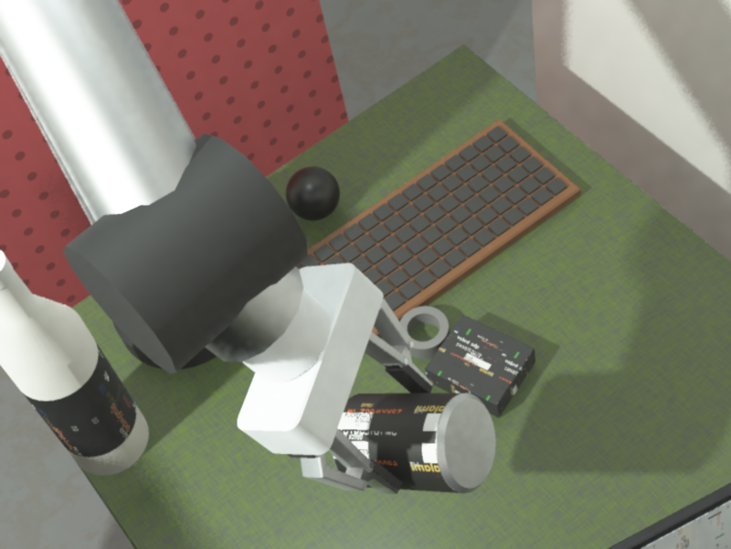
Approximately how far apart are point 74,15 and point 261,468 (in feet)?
1.74

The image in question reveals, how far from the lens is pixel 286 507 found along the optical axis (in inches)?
44.58

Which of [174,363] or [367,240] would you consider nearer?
[174,363]

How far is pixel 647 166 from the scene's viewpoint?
147.4cm

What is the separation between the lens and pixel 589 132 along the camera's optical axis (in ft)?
5.06

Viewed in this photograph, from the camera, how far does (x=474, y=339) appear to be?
117.0 centimetres

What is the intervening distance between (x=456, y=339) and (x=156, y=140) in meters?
0.49

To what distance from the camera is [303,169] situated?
1284 millimetres

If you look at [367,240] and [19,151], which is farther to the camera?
[19,151]

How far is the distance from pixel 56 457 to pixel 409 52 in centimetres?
105.0

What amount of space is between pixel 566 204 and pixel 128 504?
525mm

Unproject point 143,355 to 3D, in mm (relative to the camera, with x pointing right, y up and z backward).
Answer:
(-219, -80, -1221)

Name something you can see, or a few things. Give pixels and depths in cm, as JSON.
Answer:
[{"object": "box", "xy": [481, 364], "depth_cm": 115.4}, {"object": "can", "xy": [423, 438], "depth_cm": 90.6}]

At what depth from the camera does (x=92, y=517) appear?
202.0 centimetres

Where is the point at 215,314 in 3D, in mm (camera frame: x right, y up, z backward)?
(-92, -24, -759)

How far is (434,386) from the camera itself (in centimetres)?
117.9

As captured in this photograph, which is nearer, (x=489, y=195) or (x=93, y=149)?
(x=93, y=149)

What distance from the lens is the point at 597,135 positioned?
153.3 cm
